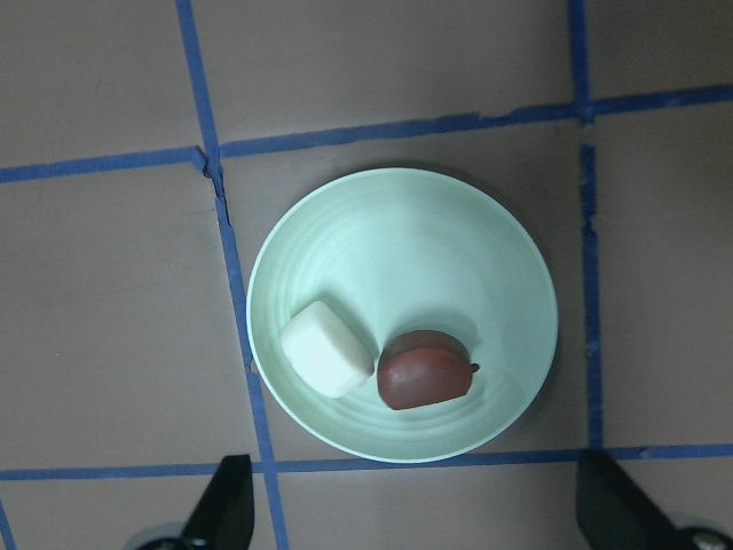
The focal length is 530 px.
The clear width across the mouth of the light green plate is 19.2 cm.
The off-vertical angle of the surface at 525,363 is 53 degrees.
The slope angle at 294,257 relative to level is 25 degrees.
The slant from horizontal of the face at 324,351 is 23 degrees.
